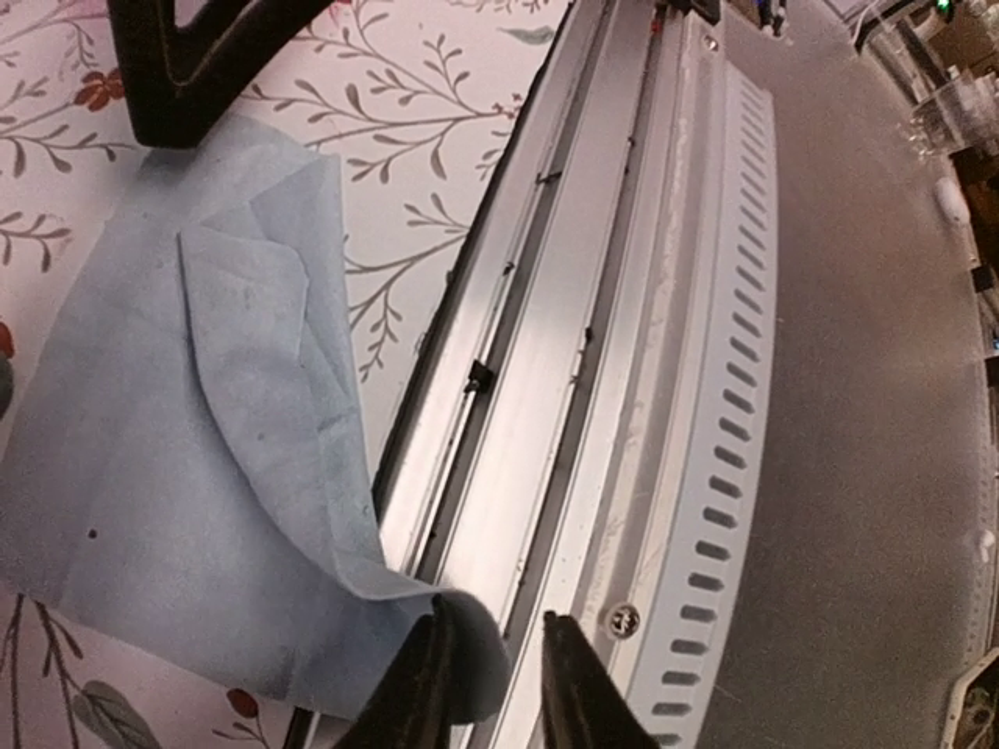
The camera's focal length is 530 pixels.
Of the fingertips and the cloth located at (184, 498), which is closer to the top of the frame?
The cloth located at (184, 498).
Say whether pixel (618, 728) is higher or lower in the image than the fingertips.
Lower.
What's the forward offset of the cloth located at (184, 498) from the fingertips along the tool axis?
0.019 m.
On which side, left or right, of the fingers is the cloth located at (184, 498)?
Left.
